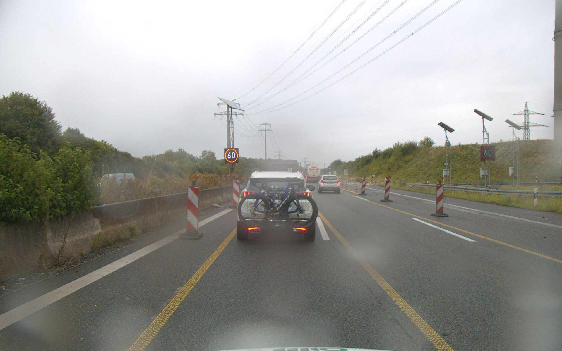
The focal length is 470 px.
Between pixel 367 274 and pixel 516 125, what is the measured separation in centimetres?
4251

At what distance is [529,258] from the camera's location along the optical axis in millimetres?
8900

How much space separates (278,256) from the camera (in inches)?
349

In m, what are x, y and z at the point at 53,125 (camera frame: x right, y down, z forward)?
(-32.68, -6.37, 66.38)

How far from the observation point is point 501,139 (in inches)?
2878

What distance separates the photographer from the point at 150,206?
514 inches

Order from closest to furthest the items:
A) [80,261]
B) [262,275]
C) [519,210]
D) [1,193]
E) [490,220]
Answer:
[1,193], [80,261], [262,275], [490,220], [519,210]

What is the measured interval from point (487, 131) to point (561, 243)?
92.1 ft

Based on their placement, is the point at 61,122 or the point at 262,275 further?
the point at 61,122

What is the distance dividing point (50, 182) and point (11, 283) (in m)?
1.98

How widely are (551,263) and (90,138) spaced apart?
78601mm

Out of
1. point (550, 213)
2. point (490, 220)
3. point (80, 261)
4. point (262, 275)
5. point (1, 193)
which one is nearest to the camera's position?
point (1, 193)

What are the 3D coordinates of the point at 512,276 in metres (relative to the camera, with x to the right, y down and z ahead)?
(3.48, 1.52, 7.26)

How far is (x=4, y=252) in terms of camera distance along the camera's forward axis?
6521 mm

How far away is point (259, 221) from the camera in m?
9.72

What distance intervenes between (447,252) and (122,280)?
6.16 metres

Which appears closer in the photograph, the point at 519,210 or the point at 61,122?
the point at 519,210

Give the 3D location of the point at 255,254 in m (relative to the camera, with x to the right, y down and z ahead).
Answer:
(-0.59, 1.55, 9.32)

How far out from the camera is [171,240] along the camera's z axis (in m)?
10.7

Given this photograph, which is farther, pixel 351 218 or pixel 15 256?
pixel 351 218

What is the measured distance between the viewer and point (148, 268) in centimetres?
750

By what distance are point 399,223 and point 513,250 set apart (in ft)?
17.8

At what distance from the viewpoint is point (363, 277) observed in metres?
7.06
